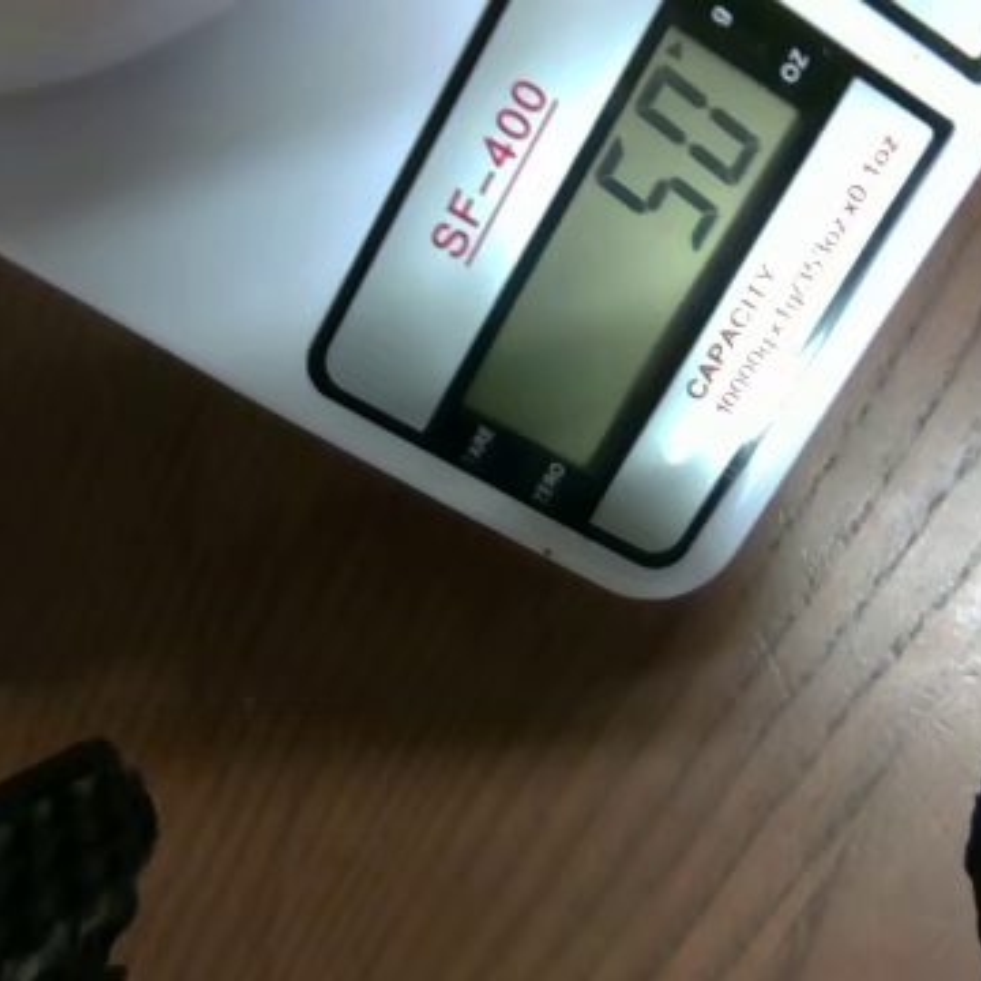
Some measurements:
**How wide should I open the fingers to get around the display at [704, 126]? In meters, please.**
approximately 0.019 meters

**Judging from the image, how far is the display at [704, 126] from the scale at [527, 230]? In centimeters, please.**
approximately 2.5 centimeters

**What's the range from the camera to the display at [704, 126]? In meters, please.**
approximately 0.110 meters

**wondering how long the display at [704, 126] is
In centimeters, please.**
approximately 5.3 centimeters

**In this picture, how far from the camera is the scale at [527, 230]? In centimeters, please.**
approximately 11.1 centimeters

